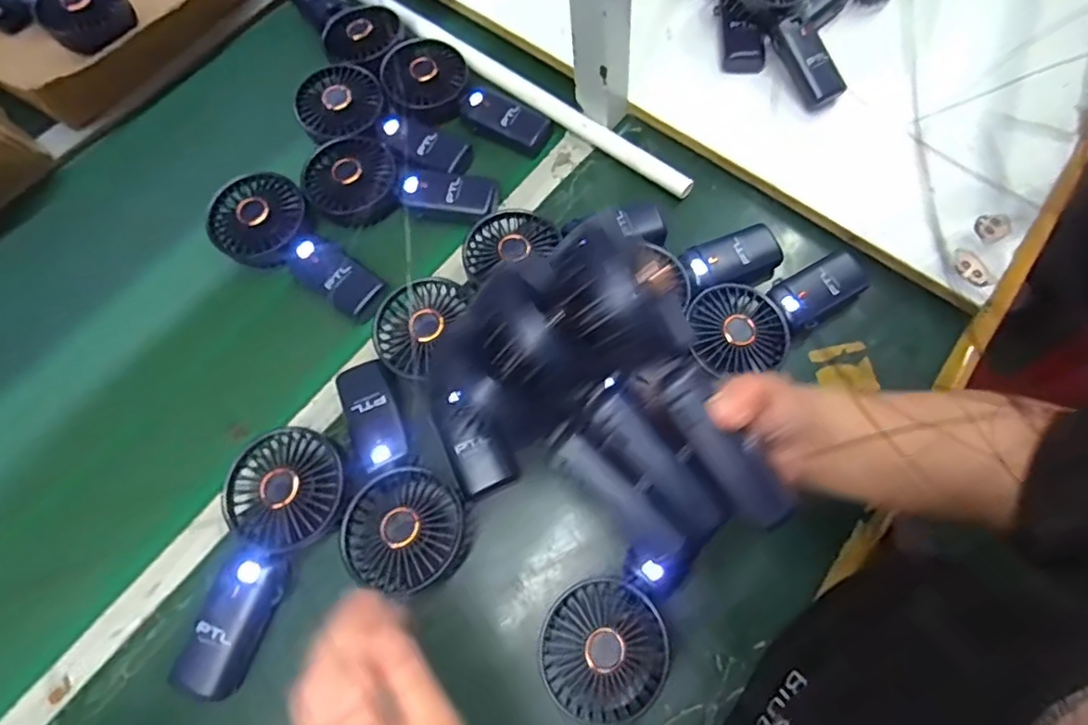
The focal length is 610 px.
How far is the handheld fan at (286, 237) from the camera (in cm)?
55.8
